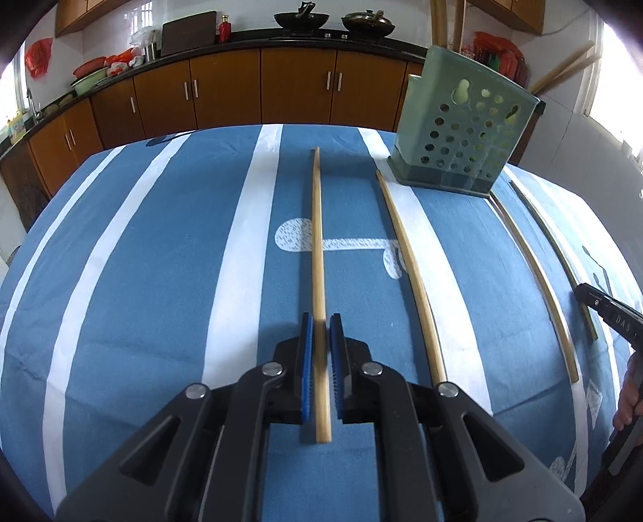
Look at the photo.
What's the distance to point (242, 400) from the camera position? Answer in a sentence.

The distance from the camera to point (242, 400) is 6.2 centimetres.

What's the distance to the green holder at (461, 133) from the camera position? Answer in a sentence.

The distance from the camera to the green holder at (461, 133) is 18.3 centimetres.

What's the distance to point (285, 113) from the camera position? Answer in a sentence.

The distance from the camera to point (285, 113) is 116.7 centimetres.

What's the distance to point (186, 192) from the camera position? Answer in a sentence.

The distance from the camera to point (186, 192) is 19.8 centimetres.

What's the distance to point (194, 314) from the camera position? Answer in a sentence.

The distance from the camera to point (194, 314) is 12.8 centimetres.

What's the distance to point (247, 63) from the camera position? Answer in a sentence.

The distance from the camera to point (247, 63) is 90.5 centimetres.

State how much farther from the camera point (374, 68) is than point (367, 273). Answer in a sentence.

How much farther point (374, 68) is than point (367, 273) from the camera: 81.8 centimetres.

